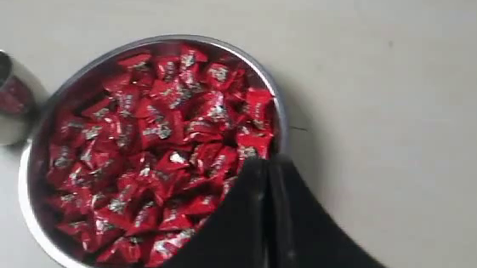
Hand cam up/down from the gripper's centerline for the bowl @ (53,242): down
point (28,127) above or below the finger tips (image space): above
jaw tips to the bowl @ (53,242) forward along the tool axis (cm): 15.3
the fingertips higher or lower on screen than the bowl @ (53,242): higher
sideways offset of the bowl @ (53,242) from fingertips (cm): left by 16.0
